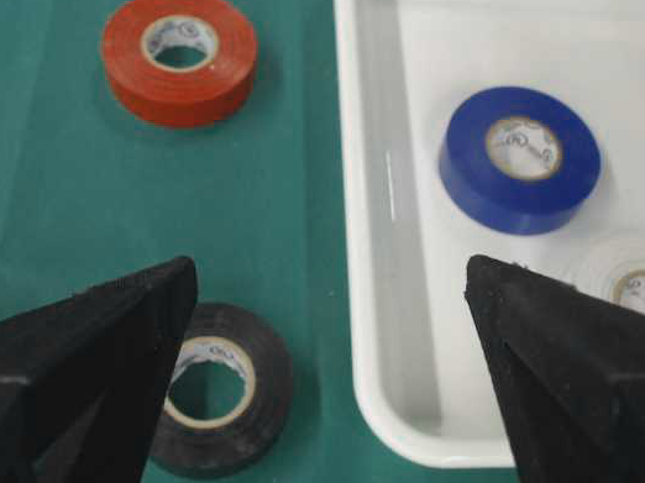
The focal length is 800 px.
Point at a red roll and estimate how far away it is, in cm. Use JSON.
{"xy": [197, 95], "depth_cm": 36.3}
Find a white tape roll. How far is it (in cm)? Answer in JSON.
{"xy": [641, 272], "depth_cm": 34.6}
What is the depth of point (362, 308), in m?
0.297
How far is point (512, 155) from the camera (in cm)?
37.5
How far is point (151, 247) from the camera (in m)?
0.341
